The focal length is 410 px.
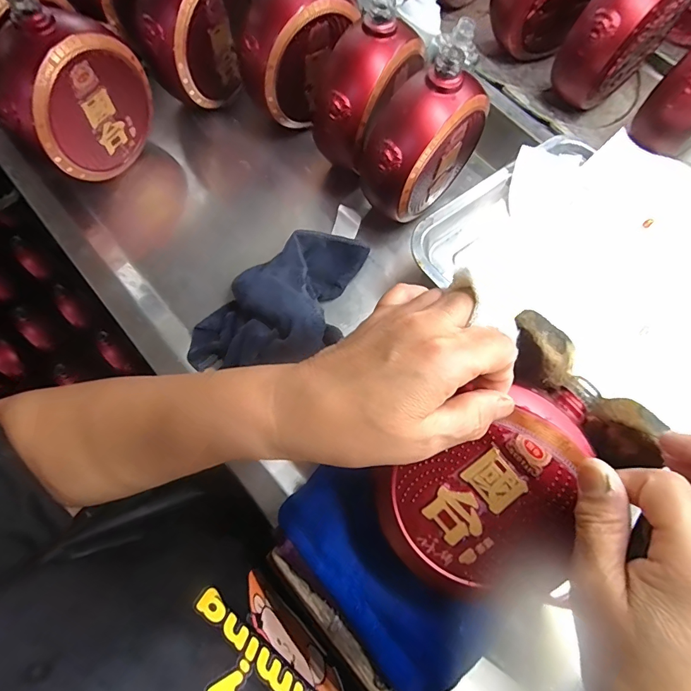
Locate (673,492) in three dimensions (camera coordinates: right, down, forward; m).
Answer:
(0.144, 0.064, 0.178)

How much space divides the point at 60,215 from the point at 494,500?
0.474 metres

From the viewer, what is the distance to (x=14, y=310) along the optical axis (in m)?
0.815

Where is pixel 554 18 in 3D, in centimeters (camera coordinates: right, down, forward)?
(23.9, -37.4, 46.5)

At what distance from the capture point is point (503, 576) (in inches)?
10.18

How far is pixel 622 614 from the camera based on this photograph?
0.168 metres

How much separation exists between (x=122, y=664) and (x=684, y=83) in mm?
611

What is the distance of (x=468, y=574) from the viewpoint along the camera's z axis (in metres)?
0.241

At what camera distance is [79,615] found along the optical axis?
19.1 cm

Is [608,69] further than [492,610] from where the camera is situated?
Yes

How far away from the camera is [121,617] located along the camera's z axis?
20.0cm

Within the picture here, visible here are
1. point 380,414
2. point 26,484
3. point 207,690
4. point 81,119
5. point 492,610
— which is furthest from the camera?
point 81,119

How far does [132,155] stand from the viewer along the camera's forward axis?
449 millimetres

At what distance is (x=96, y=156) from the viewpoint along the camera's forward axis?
41.2 centimetres

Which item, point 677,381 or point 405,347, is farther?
point 677,381

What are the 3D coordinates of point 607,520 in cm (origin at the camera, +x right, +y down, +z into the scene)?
(12.2, 8.1, 18.9)

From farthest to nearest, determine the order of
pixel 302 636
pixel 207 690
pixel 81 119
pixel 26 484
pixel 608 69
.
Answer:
pixel 608 69
pixel 81 119
pixel 302 636
pixel 26 484
pixel 207 690

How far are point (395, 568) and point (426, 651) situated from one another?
0.168 ft

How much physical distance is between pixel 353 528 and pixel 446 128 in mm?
327

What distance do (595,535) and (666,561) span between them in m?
0.026

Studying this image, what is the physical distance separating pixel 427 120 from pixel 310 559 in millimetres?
372

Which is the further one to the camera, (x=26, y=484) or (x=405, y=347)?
(x=26, y=484)

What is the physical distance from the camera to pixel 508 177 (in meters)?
0.402
